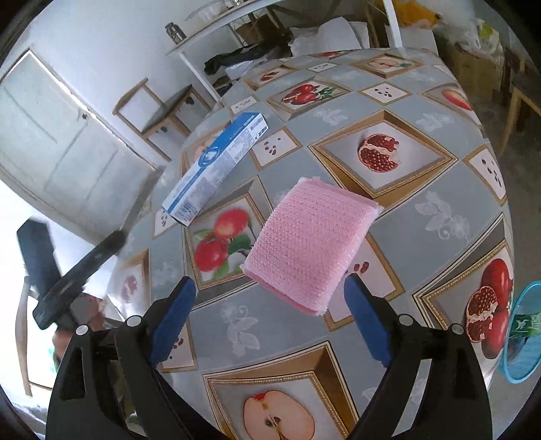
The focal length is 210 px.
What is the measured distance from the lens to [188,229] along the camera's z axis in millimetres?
279

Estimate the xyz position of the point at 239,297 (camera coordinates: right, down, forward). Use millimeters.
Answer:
(-29, 73, 197)

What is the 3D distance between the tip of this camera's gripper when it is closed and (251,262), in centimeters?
5.6

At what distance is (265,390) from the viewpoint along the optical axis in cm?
13.8

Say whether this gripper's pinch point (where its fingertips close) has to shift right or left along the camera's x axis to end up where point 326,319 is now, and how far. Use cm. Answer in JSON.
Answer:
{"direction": "right", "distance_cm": 4.6}

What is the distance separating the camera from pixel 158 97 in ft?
4.162

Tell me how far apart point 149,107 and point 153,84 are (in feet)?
0.661

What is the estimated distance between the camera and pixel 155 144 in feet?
4.229

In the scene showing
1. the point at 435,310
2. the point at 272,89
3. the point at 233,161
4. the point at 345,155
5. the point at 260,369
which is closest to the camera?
the point at 435,310

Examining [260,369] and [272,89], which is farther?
[272,89]

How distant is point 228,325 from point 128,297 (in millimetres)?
215

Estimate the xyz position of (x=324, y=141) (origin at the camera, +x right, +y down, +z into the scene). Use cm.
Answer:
(7.3, -10.6, 24.7)

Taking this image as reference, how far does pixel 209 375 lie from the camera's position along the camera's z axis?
16.4cm

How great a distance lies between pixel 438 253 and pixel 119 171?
1.981 meters

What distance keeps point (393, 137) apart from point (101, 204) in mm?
1915

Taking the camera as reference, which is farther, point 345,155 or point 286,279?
point 345,155

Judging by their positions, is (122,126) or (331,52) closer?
(331,52)

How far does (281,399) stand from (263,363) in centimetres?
3.9

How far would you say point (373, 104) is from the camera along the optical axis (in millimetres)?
243

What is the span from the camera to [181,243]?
273mm

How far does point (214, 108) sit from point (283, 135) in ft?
0.976

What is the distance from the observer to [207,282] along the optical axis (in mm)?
222

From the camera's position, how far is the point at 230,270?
216 mm

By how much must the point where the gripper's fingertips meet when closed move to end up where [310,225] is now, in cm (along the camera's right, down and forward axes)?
(3.4, -3.5, 3.8)

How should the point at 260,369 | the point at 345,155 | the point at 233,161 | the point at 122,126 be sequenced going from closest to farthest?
1. the point at 260,369
2. the point at 345,155
3. the point at 233,161
4. the point at 122,126

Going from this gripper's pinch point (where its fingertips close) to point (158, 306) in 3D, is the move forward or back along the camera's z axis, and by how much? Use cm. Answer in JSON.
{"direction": "back", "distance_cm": 4.9}

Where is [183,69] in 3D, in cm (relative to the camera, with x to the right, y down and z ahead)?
(-74.8, -136.1, 135.3)
